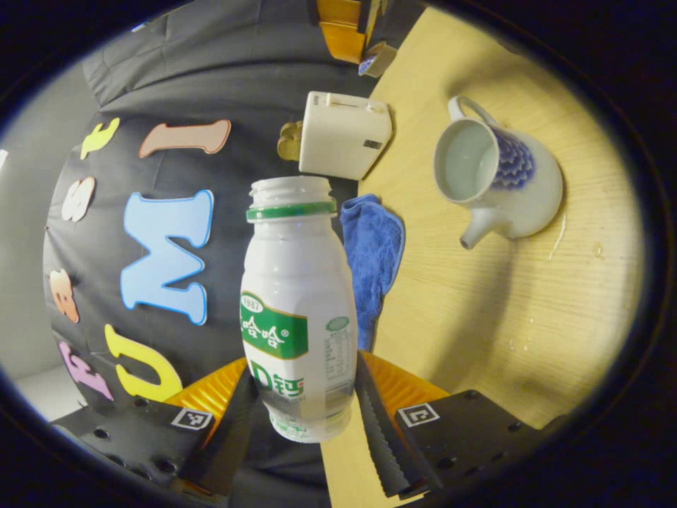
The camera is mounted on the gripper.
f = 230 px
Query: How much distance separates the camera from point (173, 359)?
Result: roughly 0.468 meters
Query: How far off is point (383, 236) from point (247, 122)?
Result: roughly 0.518 meters
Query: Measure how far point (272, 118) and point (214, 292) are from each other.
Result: roughly 0.567 meters
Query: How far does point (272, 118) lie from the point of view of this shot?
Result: roughly 0.511 meters
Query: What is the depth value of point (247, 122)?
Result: roughly 0.498 meters
